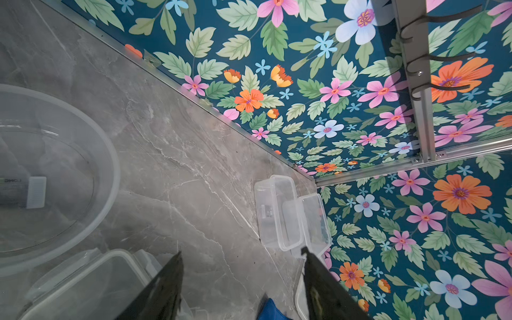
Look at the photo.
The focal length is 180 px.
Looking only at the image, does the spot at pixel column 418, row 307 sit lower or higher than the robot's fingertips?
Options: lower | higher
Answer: lower
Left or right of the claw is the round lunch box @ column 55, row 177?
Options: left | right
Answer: left
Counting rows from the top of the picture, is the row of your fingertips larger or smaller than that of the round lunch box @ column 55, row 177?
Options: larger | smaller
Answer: larger
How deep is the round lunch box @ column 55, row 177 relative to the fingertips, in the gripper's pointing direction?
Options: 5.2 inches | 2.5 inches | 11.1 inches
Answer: 5.2 inches
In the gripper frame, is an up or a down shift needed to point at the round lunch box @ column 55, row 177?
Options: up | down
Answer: down
